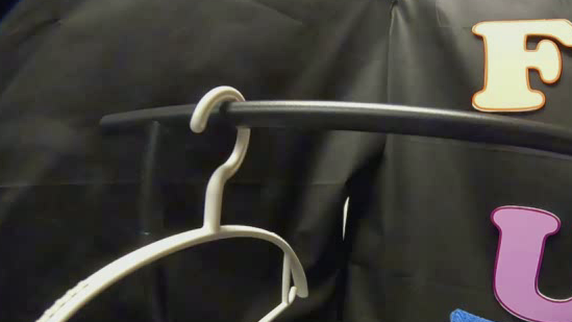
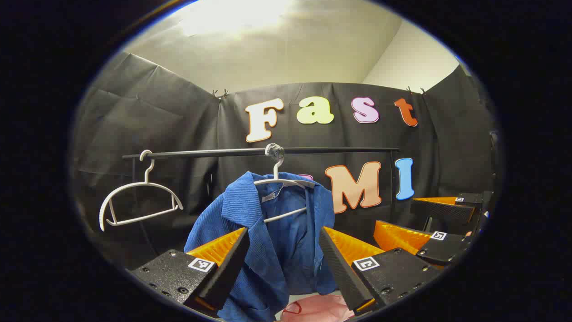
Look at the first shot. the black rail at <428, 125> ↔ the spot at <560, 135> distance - 7.2 cm.
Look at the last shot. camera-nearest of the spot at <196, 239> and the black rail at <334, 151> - The spot at <196, 239>.
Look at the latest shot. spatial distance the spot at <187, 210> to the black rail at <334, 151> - 77.5 cm.
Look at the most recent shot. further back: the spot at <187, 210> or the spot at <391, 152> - The spot at <187, 210>.
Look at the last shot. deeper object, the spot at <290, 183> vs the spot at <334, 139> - The spot at <334, 139>.
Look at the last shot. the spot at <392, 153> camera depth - 42.0 cm.
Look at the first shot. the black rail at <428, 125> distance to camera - 15.7 cm.
